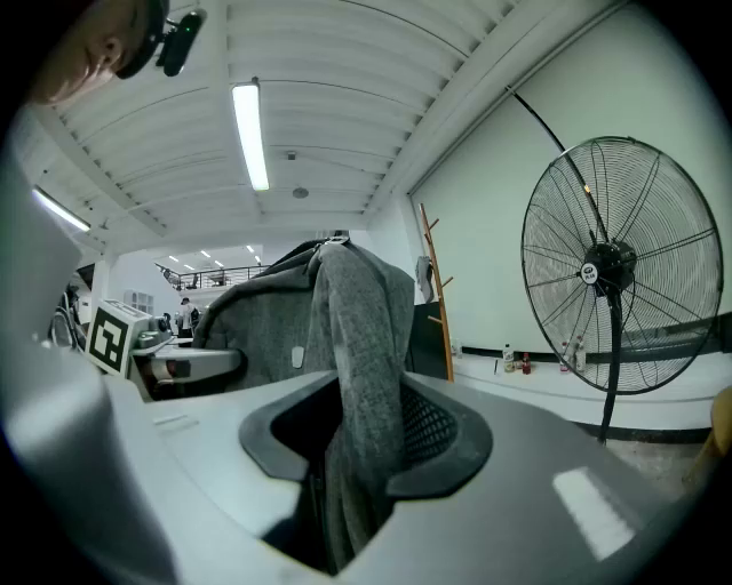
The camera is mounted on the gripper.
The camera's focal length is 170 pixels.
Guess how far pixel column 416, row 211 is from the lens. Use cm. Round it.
About 218 cm.
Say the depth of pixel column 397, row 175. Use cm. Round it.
The depth is 203 cm.
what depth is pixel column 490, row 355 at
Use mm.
Around 1431 mm.
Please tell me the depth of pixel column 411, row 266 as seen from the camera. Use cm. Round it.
214 cm from the camera.
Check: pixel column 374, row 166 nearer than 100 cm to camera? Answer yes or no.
No.
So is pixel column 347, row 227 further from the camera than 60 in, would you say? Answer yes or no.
Yes.
